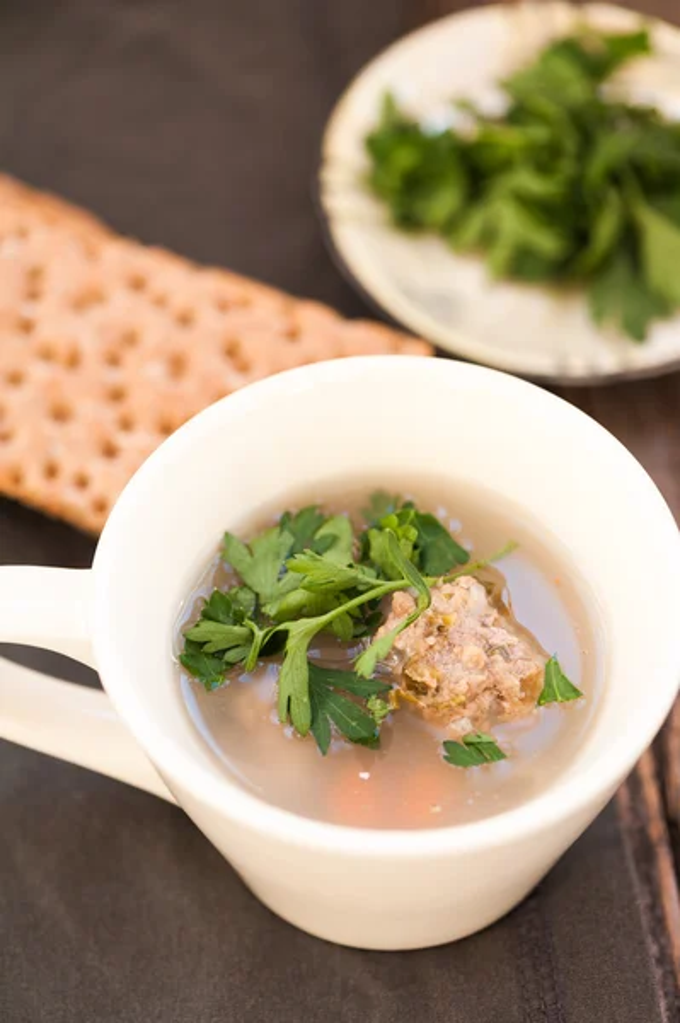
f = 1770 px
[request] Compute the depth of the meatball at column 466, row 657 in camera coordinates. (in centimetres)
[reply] 26.8 centimetres.
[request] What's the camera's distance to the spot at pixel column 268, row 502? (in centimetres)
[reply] 29.3 centimetres.
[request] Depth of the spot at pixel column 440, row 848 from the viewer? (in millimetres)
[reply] 232 millimetres.
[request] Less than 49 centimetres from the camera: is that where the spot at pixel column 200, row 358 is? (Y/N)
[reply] Y.
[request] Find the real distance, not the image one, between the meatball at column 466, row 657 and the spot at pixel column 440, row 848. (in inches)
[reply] 1.7 inches.
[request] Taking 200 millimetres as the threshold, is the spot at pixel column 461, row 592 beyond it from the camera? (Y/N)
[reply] Y.
